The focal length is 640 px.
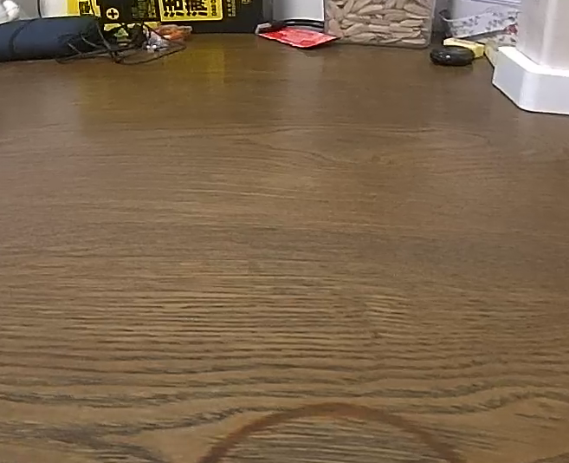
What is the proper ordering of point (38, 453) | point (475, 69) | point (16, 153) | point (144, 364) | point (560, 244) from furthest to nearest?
point (475, 69)
point (16, 153)
point (560, 244)
point (144, 364)
point (38, 453)

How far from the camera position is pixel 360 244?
26.1 cm

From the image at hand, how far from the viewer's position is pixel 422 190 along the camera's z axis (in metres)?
0.304

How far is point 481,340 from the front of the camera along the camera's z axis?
208 millimetres

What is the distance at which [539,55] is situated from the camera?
41.1cm

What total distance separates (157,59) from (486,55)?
0.903 ft

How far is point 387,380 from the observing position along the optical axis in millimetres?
192

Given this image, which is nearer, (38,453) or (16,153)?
(38,453)

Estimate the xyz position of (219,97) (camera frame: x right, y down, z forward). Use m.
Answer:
(-0.042, -0.088, 0.424)

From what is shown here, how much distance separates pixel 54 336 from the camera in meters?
0.209

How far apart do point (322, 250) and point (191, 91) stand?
0.712ft

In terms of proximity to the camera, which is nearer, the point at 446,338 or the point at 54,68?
the point at 446,338

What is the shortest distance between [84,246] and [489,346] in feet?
0.526

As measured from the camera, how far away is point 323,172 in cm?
31.9

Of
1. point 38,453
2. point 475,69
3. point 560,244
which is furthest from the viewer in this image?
point 475,69

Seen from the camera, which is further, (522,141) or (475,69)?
(475,69)

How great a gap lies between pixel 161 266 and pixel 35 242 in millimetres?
61

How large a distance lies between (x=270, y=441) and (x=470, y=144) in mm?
241

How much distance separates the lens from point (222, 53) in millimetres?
524

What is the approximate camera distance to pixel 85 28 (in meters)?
0.541

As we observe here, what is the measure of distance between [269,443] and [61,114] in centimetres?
30.4

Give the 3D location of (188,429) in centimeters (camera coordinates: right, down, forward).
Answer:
(-2.7, 5.4, 17.4)

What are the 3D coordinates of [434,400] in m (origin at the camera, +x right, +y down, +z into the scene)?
(0.044, 0.048, 0.185)
